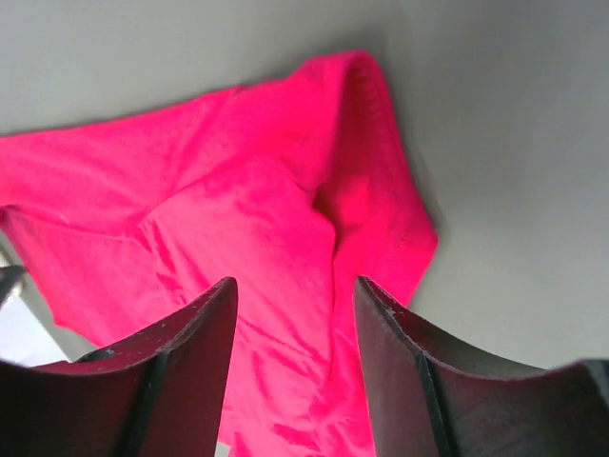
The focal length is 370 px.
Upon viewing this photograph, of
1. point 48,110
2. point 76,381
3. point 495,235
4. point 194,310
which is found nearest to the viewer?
point 76,381

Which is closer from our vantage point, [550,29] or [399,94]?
[550,29]

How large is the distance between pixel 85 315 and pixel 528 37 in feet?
2.024

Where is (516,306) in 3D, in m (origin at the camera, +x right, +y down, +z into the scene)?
(0.093, 0.032, 0.161)

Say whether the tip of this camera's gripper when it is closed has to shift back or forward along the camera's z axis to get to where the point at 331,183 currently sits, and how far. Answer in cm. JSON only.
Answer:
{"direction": "forward", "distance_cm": 2.5}

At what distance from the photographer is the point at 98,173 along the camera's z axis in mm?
301

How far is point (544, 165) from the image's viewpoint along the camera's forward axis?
0.129m

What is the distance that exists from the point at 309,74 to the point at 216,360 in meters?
0.106

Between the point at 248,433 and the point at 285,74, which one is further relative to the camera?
the point at 248,433

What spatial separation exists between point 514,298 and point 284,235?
0.116 meters

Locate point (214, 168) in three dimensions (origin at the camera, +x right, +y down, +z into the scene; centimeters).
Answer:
(-5.1, -3.5, 21.0)

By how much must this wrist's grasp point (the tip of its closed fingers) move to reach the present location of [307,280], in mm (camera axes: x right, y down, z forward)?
(6, 8, 70)

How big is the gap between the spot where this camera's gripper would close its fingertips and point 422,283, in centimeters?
7.0

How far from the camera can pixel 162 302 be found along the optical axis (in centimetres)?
36.4

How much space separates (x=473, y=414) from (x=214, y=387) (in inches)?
3.01

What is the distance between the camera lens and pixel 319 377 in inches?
10.15

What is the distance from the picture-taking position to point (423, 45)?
0.132 metres

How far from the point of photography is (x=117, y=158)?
0.275 metres

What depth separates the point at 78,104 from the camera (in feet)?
0.903

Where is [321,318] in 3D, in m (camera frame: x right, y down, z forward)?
(0.010, 0.054, 0.231)

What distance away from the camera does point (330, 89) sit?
13.5 centimetres

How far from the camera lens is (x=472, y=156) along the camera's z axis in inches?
5.55

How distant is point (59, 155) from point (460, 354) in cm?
36.3

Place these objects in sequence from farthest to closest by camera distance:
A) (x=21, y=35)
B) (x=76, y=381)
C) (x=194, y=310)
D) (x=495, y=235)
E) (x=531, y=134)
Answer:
(x=21, y=35), (x=495, y=235), (x=531, y=134), (x=194, y=310), (x=76, y=381)

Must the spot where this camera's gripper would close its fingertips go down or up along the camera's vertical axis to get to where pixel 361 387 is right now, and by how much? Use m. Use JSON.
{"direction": "down", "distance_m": 0.080}

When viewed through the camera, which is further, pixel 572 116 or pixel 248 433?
pixel 248 433

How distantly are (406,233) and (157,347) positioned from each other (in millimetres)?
119
